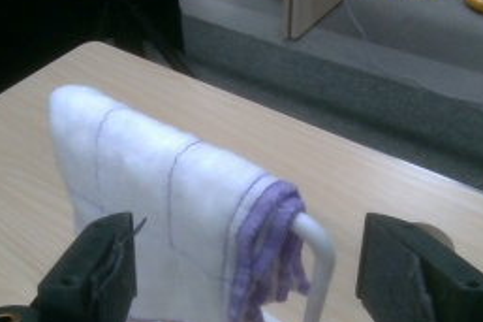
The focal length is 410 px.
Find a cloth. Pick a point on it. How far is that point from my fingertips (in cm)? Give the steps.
Where the fingertips would meet: at (241, 236), depth: about 11.2 cm
Cloth: at (217, 241), depth: about 15.4 cm
Forward = object depth - fingertip depth = 15.4 - 11.2 = 4.2 cm
Right of the fingertips: about -0.6 cm
Down from the fingertips: about 0.4 cm
Total distance = sqrt(forward^2 + right^2 + down^2) = sqrt(4.2^2 + (-0.6)^2 + 0.4^2) = 4.3 cm
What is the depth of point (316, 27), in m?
1.760
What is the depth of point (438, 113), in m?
1.358
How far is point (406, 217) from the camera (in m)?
0.367
